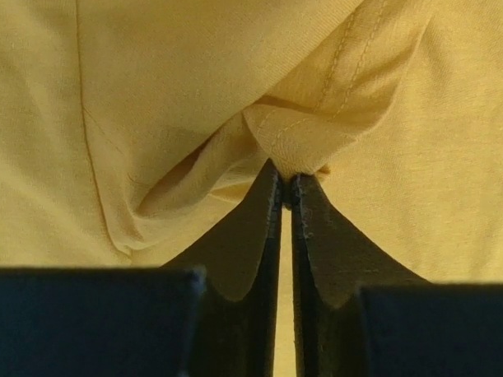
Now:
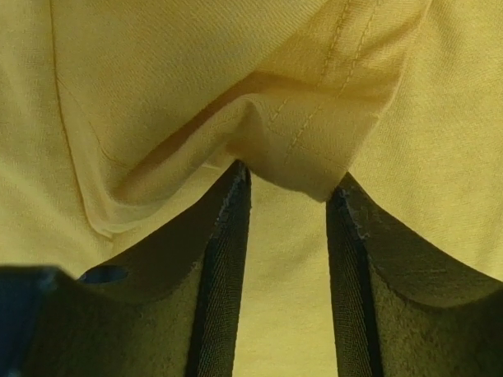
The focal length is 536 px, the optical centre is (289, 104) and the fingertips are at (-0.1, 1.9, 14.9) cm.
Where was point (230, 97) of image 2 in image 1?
[239, 121]
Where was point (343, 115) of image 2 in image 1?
[337, 138]
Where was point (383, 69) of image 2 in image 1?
[374, 98]
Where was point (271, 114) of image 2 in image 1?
[273, 137]
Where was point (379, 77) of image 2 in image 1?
[369, 105]
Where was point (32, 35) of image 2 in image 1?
[61, 70]
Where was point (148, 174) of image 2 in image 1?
[168, 192]
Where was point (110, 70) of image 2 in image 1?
[132, 101]
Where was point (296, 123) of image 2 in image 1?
[296, 145]
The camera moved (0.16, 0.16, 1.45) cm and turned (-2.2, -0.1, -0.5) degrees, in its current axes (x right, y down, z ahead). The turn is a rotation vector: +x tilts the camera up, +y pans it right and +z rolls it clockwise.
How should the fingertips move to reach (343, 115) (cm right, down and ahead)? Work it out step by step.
In image 1: (337, 138)
Lens distortion: small
Corrected for the turn = (337, 138) rotated by (2.2, 0.1, 0.5) degrees = (338, 118)
Parallax in x = 338 − 343 = -5 px, too small to triangulate
Estimated depth ≈ 15.0 cm
Right of the camera = (x − centre x) × depth ÷ focal length = (343 − 289) × 15.0 ÷ 536 = 1.5 cm
Down from the camera = (y − centre y) × depth ÷ focal length = (115 − 104) × 15.0 ÷ 536 = 0.3 cm
From the fingertips = (right, down, depth) − fingertips = (1.5, 0.3, 15.0) − (-0.1, 1.9, 14.9) = (1.6, -1.6, 0.1) cm
Would closing now pinch that exact spot? maybe
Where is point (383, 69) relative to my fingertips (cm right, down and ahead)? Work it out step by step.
In image 1: (374, 98)
Lens distortion: small
Corrected for the turn = (374, 98) rotated by (2.2, 0.1, 0.5) degrees = (375, 78)
Parallax in y = 78 − 69 = 9 px, too small to triangulate
Estimated depth ≈ 15.0 cm
Right of the camera = (x − centre x) × depth ÷ focal length = (383 − 289) × 15.0 ÷ 536 = 2.6 cm
Down from the camera = (y − centre y) × depth ÷ focal length = (69 − 104) × 15.0 ÷ 536 = -1.0 cm
From the fingertips = (right, down, depth) − fingertips = (2.6, -1.0, 15.0) − (-0.1, 1.9, 14.9) = (2.7, -2.9, 0.1) cm
Would closing now pinch that exact spot? no
